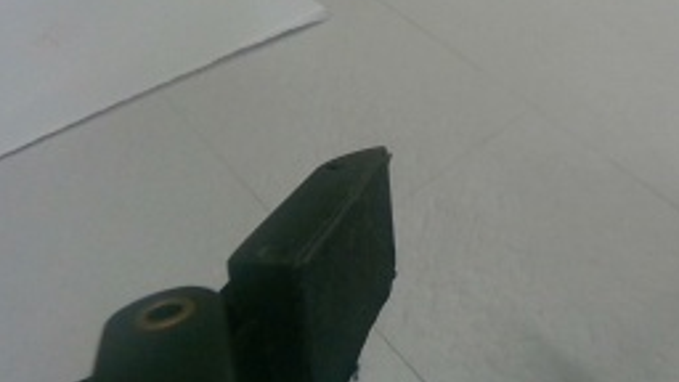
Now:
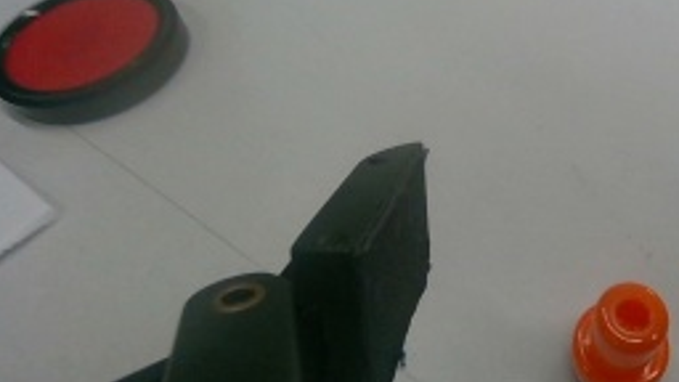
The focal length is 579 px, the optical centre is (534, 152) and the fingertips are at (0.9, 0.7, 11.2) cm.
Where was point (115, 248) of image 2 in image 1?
[374, 45]
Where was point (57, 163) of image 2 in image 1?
out of view
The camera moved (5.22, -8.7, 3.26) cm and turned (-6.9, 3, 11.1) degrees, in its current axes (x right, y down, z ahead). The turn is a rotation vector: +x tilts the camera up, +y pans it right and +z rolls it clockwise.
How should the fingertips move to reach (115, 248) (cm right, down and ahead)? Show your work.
Match in image 1: (374, 45)
Lens distortion: small
Without the rotation = (374, 45) rotated by (6.9, -3, -11.1) degrees = (311, 7)
Parallax in y = 7 - 248 = -241 px
Pixels from centre = 7 - 152 = -145 px
Depth = (focal length * move down - pixels from centre * move ahead) / parallax = (579 * (-8.7) - (-145) * 3.26) / (-241) = (-5037.3 - (-472.7)) / (-241) = -4564.6 / (-241) = 18.9 cm
Right of the camera ≈ -13.8 cm
Down from the camera ≈ 3.2 cm
Offset = (right, down, depth) - fingertips = (-13.8, 3.2, 18.9) - (0.9, 0.7, 11.2) = (-14.7, 2.5, 7.7) cm
Between the fingers? no
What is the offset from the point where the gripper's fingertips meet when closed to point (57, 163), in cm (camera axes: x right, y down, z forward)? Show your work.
Match in image 1: out of view, so can't triangulate
Depth ≈ 20.8 cm
Right of the camera ≈ -17.4 cm
Down from the camera ≈ 0.4 cm
Offset = (right, down, depth) - fingertips = (-17.4, 0.4, 20.8) - (0.9, 0.7, 11.2) = (-18.3, -0.3, 9.6) cm
Between the fingers? no
